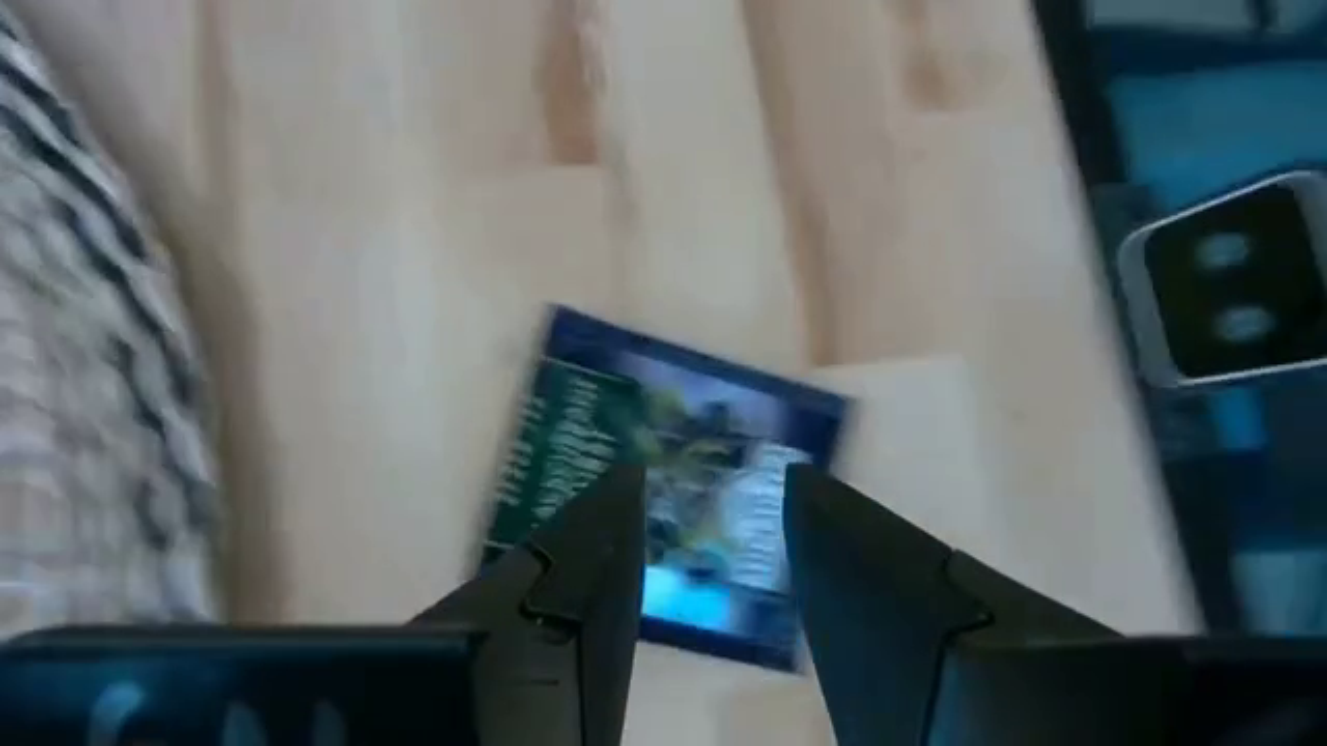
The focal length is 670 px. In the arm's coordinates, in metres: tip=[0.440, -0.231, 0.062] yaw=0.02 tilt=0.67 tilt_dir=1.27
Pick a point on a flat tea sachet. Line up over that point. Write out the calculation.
Flat tea sachet: at (664, 488)
Spot straight below the gripper: (671, 516)
Gap right in the image ~ -0.002 m
Gap up in the image ~ 0.006 m
Image right, in the arm's axes = (cos(yaw), sin(yaw)) = (cos(0.02), sin(0.02)) = (1.000, 0.020)
Image up, in the arm's axes = (-sin(yaw), cos(yaw)) = (-0.020, 1.000)
Move = gap right * image right + gap up * image up = -0.002 * (1.000, 0.020) + 0.006 * (-0.020, 1.000) = (-0.002, 0.006) m
Goal = tip + move = (0.440, -0.231) + (-0.002, 0.006) = (0.438, -0.225) m
Distance to move = sqrt((-0.002)**2 + 0.006**2) = 0.006 m
Lined up before the move (within 0.02 m)? 0.006 < 0.02, so yes
